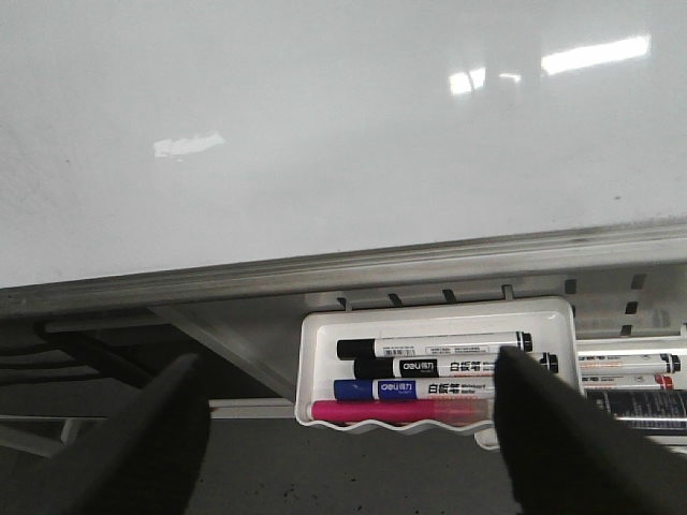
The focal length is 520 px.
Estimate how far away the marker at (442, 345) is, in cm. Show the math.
Real size: about 14.6 cm
Edges: (337, 350), (531, 341)
Apparent size = sqrt((531 - 337)^2 + (350 - 341)^2) = 194 px
Depth = focal length * real size / apparent size = 520 * 14.6 / 194 = 39.1 cm
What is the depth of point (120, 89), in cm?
26.5
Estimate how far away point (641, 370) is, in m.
0.418
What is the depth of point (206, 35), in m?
0.243
